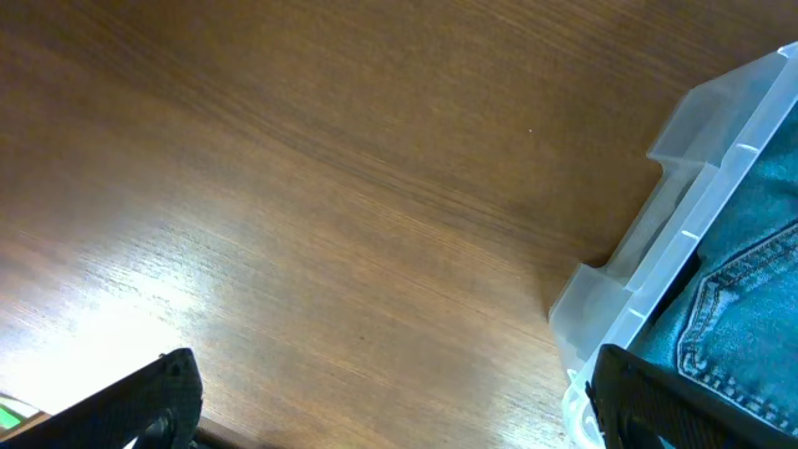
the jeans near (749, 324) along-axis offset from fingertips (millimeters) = 111
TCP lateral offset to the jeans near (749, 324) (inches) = right: 7.9
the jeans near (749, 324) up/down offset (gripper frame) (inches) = down: 3.1
